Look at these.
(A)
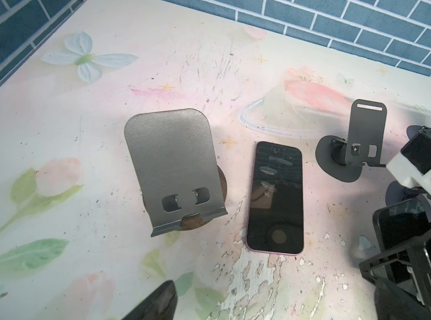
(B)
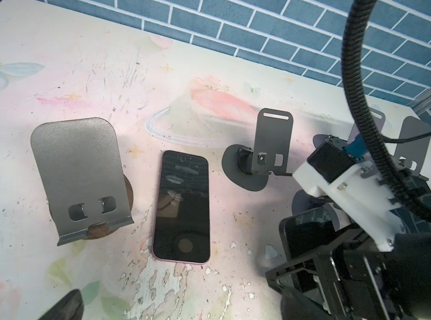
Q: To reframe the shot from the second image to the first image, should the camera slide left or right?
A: Left
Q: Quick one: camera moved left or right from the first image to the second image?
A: Right
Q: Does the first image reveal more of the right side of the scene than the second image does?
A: No
